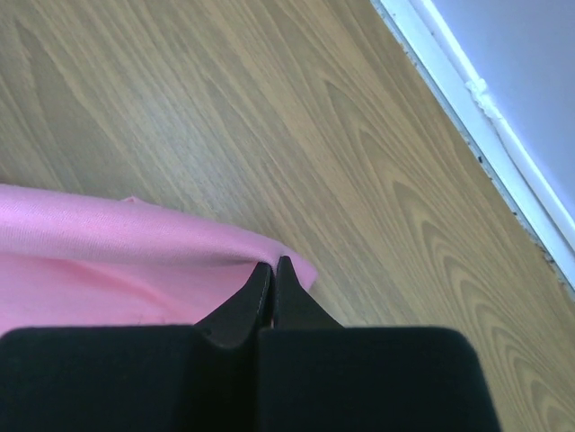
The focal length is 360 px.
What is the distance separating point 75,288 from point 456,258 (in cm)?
26.0

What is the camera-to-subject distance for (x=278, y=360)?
0.032 m

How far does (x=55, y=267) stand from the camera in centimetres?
22.3

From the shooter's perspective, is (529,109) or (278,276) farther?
(529,109)

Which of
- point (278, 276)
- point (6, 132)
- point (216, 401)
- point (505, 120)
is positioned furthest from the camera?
point (505, 120)

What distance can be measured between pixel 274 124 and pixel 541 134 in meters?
0.199

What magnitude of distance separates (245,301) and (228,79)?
20.6 cm

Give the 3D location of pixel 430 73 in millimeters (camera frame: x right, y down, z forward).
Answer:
(111, -114, 276)

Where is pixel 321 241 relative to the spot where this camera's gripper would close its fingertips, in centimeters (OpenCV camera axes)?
(2.8, -0.3, 10.2)

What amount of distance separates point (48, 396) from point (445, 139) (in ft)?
0.929

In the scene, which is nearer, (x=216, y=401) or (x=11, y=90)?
(x=216, y=401)

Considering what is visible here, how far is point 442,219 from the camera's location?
0.259m

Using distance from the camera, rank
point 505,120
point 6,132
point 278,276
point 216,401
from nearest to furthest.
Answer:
1. point 216,401
2. point 278,276
3. point 6,132
4. point 505,120

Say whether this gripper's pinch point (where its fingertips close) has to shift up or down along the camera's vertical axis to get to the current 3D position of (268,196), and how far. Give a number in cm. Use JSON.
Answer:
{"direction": "up", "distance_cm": 3.5}

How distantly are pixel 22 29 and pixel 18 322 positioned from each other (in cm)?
20.3

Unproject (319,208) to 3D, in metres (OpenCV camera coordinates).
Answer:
(0.021, -0.007, 0.253)

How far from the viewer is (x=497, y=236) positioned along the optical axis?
0.261 metres

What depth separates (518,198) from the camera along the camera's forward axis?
273 millimetres

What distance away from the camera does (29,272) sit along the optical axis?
0.221 m

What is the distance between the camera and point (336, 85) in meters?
0.264

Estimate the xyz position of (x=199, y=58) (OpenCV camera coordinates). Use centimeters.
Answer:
(-6.6, -11.7, 25.8)

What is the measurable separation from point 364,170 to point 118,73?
19.1cm

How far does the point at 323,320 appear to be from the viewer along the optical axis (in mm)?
83

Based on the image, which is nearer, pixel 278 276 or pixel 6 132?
pixel 278 276

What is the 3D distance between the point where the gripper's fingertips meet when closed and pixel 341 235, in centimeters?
11.2

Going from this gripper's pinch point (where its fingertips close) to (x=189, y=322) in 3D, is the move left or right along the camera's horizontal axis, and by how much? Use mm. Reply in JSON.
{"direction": "left", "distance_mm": 60}

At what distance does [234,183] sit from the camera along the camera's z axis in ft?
0.822
